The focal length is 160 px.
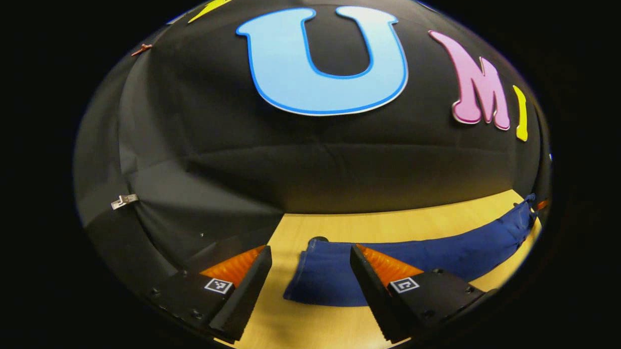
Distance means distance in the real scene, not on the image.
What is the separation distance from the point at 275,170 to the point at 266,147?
88mm

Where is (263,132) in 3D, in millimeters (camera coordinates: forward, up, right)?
(405, 130, -125)

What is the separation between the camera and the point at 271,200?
541mm

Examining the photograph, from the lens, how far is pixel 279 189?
514mm

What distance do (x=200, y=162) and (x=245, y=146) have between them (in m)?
0.219

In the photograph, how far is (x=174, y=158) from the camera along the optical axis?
0.460 m

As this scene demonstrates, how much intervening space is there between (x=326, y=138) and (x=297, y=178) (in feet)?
0.551

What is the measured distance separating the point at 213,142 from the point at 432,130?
2.157 ft

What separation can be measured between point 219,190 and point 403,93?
69.2cm

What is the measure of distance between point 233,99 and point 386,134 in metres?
0.413

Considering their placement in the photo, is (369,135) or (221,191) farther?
(221,191)

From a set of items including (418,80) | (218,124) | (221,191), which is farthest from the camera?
(221,191)

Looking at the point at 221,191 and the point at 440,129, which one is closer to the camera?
the point at 440,129

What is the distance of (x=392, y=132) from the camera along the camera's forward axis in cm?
35.9

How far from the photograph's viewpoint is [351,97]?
0.317m

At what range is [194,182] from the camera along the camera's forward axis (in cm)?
51.2

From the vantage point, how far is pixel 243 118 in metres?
0.383

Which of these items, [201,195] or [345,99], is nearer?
[345,99]

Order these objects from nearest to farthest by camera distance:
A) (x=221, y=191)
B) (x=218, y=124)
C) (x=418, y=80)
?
(x=418, y=80), (x=218, y=124), (x=221, y=191)

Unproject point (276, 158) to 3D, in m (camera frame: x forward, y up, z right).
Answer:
(0.453, 0.053, -0.097)

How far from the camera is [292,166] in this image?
46.4cm

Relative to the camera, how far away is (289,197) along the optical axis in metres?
0.524

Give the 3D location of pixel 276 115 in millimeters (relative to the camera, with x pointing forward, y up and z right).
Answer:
(370, 167, -84)
